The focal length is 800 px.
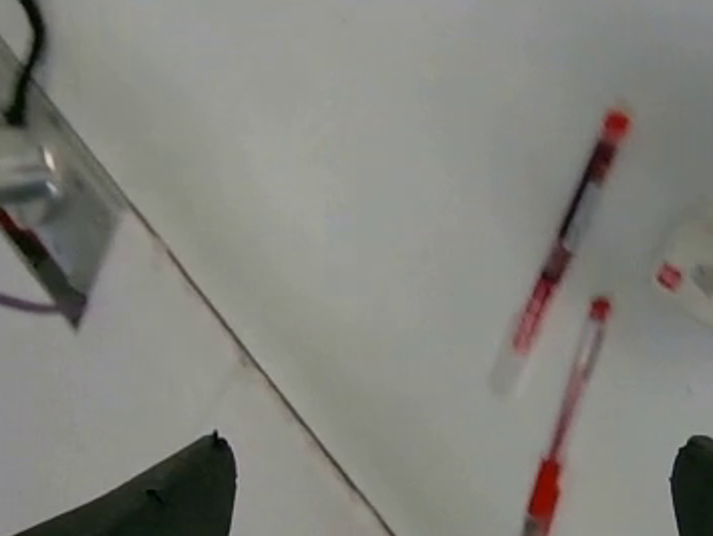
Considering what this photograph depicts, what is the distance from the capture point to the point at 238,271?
1.558 feet

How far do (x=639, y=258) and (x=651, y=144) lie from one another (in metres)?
0.046

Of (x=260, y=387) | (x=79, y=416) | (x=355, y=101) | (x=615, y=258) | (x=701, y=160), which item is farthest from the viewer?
(x=79, y=416)

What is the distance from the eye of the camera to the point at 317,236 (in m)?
0.428

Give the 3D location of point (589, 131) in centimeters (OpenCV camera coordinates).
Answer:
(9.4, -5.5, 31.6)

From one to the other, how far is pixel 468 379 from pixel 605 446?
7.5 centimetres

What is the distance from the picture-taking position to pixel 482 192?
1.163 feet

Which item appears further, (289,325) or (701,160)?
(289,325)

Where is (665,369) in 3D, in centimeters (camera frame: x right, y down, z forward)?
(12.8, 4.2, 31.4)

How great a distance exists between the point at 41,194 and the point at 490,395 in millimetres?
348

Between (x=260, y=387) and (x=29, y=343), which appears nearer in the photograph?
(x=260, y=387)

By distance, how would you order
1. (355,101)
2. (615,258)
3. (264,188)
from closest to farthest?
(615,258)
(355,101)
(264,188)

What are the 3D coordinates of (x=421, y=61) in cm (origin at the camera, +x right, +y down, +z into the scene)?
(3.0, -9.2, 36.2)

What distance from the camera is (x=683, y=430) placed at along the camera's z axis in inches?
12.33

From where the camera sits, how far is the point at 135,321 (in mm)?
547

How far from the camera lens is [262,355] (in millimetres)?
479

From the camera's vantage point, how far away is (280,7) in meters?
0.409

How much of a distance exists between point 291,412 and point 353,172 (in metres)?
0.153

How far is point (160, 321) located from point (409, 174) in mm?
227

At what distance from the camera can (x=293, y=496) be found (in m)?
0.483

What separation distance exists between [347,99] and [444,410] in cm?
15.9

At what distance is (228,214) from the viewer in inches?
18.48

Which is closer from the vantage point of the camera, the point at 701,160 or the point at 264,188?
the point at 701,160
